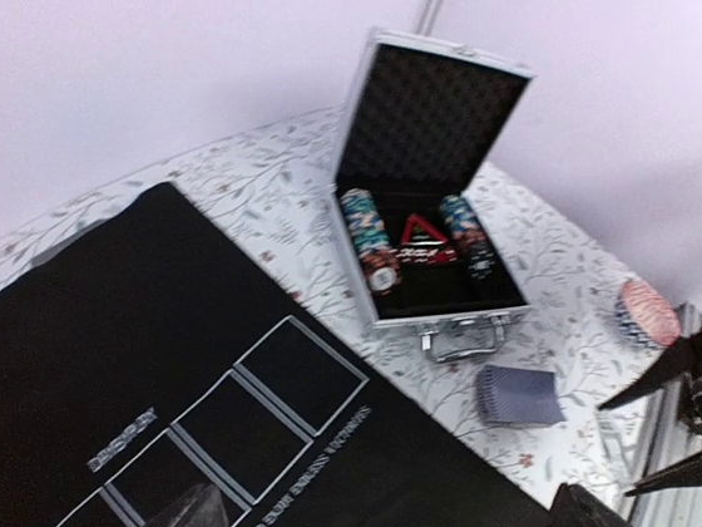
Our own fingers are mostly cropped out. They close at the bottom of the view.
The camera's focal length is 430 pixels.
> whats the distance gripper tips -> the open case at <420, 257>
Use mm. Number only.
423
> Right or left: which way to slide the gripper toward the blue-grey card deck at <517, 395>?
right
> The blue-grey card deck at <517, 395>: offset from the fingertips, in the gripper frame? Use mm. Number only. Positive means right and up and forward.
129, -175, 259
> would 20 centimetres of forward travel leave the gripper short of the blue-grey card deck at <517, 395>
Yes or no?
Yes
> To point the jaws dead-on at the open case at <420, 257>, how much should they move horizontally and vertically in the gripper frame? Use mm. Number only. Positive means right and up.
39, -89
